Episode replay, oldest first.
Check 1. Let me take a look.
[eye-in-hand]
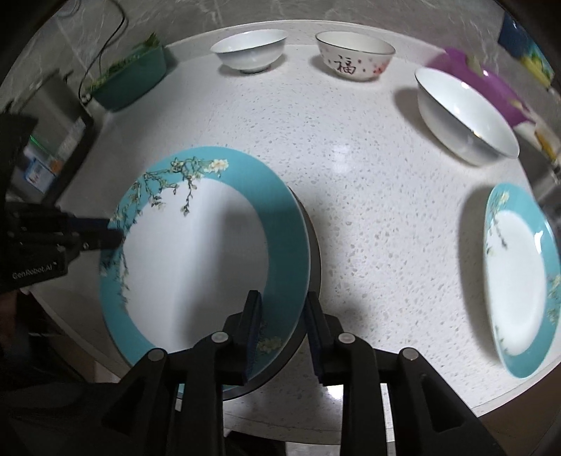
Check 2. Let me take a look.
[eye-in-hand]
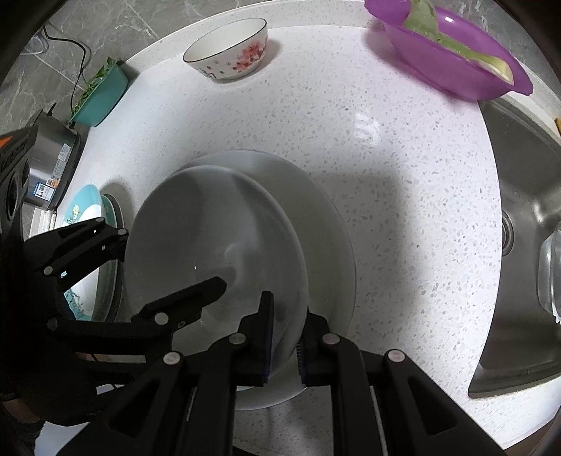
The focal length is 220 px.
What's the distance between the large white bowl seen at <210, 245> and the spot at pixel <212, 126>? As the crow flies, the large white bowl seen at <210, 245> to the spot at pixel <212, 126> is 13.4 centimeters.
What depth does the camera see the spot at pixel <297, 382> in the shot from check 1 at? The spot at pixel <297, 382> in the shot from check 1 lies at roughly 12.2 centimeters from the camera.
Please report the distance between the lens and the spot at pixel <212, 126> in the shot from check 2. The depth at the spot at pixel <212, 126> in the shot from check 2 is 19.7 centimeters.
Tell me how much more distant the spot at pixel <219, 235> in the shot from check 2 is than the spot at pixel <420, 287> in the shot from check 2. Measured from the camera, the spot at pixel <219, 235> in the shot from check 2 sits behind the spot at pixel <420, 287> in the shot from check 2 by 3.2 centimeters.
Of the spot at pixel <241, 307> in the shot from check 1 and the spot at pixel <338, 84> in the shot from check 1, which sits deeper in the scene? Measured from the camera, the farther of the spot at pixel <241, 307> in the shot from check 1 and the spot at pixel <338, 84> in the shot from check 1 is the spot at pixel <338, 84> in the shot from check 1.
